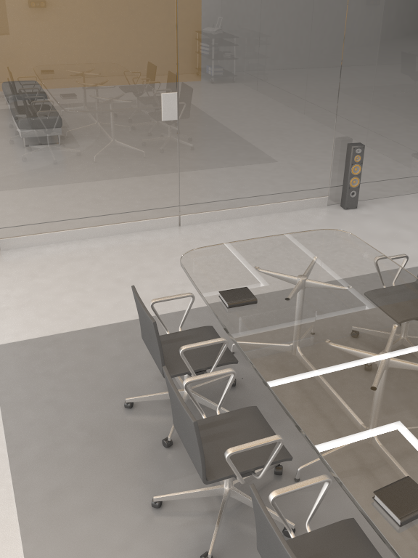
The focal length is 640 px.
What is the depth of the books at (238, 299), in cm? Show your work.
Opposite edges: (221, 300), (254, 295)
Actual size ≈ 19.6 cm
Size in pixels = √((254 - 221)² + (300 - 295)²) = 33 px
Distance from the camera = focal length × actual size / size in pixels = 640 × 19.6 / 33 = 380.1 cm
